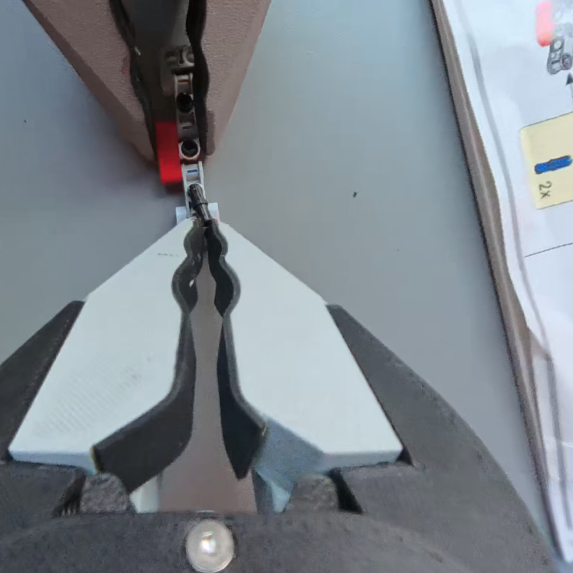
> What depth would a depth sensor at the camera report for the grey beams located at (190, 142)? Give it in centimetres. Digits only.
14.4
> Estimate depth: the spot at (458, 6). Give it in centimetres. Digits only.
15.1
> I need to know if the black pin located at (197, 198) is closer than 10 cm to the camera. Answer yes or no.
no
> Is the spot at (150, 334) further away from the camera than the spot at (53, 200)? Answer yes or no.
no
